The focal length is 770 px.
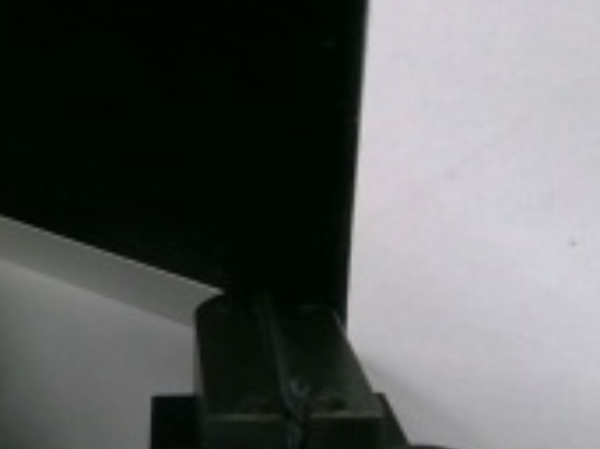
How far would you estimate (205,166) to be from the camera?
0.08m

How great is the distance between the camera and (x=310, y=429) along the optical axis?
7.5 centimetres

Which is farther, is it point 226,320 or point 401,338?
point 401,338

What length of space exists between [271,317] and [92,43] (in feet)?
0.13

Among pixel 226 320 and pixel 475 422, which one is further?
pixel 475 422

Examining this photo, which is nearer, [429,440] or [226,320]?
[226,320]

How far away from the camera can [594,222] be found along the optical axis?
0.16m

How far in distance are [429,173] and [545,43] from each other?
4.9 cm

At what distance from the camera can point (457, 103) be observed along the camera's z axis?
0.579 ft

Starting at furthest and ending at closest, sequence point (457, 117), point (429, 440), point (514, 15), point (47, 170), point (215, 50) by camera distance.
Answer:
point (514, 15) > point (457, 117) > point (429, 440) > point (47, 170) > point (215, 50)

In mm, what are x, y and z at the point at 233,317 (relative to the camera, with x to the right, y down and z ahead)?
(-9, 12, 96)

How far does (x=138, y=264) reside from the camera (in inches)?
4.26

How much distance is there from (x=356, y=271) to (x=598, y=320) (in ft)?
0.14

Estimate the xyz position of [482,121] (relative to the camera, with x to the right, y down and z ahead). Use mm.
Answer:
(38, -22, 174)

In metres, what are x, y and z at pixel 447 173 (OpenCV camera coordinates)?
(0.030, -0.010, 0.164)

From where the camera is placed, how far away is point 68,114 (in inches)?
3.15

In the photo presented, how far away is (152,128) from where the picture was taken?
78 millimetres

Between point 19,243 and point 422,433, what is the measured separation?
7.9 cm

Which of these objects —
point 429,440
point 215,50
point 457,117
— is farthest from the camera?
point 457,117

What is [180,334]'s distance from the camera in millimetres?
136

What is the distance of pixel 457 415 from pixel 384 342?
1.8cm

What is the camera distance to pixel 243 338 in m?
0.09
